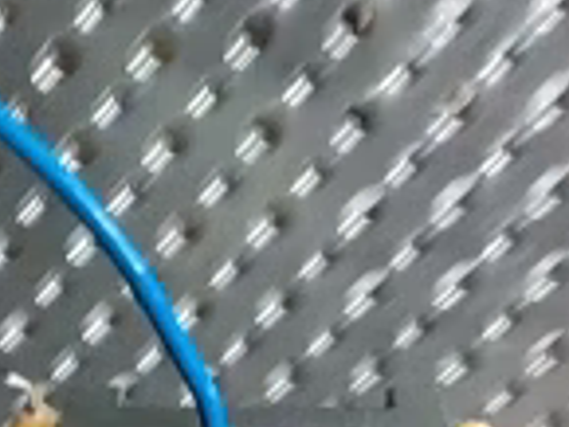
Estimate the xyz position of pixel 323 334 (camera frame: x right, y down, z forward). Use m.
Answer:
(0.009, 0.028, 0.267)

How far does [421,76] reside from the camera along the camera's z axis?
0.776 ft

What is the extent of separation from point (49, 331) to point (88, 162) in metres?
0.044

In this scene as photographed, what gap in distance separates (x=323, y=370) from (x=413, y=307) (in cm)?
2.6

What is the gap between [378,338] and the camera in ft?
0.868

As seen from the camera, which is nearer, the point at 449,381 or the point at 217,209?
the point at 217,209

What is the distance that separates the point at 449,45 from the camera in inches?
9.21

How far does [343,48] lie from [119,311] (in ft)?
0.255

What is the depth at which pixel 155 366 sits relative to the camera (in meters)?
0.270

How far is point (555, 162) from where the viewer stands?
24.5 cm

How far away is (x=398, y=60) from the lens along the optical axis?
235mm

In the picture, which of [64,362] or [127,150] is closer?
[127,150]

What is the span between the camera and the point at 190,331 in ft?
0.865

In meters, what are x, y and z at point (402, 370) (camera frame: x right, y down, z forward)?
(0.027, 0.036, 0.270)

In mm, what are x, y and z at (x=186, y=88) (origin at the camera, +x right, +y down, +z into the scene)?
(-20, -25, 237)

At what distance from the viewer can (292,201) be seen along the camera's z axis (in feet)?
0.814

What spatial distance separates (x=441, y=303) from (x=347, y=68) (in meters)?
0.060

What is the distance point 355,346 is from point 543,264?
0.045 metres

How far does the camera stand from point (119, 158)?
243mm

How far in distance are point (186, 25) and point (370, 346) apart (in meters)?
0.084
